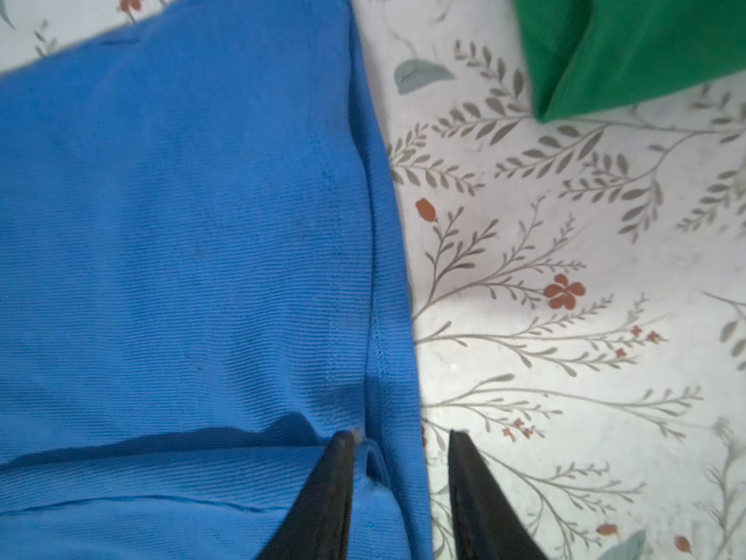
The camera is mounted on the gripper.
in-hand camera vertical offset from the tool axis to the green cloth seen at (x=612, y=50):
10.0 cm up
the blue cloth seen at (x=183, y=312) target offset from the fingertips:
9.8 cm to the left, 0.7 cm up and 6.0 cm forward
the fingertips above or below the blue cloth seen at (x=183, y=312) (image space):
below
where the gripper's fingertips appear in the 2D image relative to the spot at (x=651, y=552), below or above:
above
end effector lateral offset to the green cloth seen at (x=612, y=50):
6.4 cm to the right
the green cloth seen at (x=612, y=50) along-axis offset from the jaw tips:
4.9 cm
